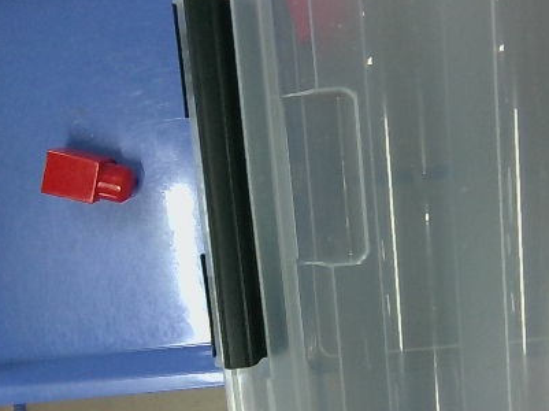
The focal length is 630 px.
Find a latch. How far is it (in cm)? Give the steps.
Position in the image: (232, 181)
Edge pixels: (198, 183), (246, 177)
Size in the image = sqrt((246 - 198)^2 + (183 - 177)^2) = 48 px
Actual size ≈ 2.3 cm
Depth = focal length * actual size / size in the image = 630 * 2.3 / 48 = 30.2 cm
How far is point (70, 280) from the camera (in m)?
0.477
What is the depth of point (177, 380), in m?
0.470
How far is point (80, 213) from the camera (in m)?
0.470
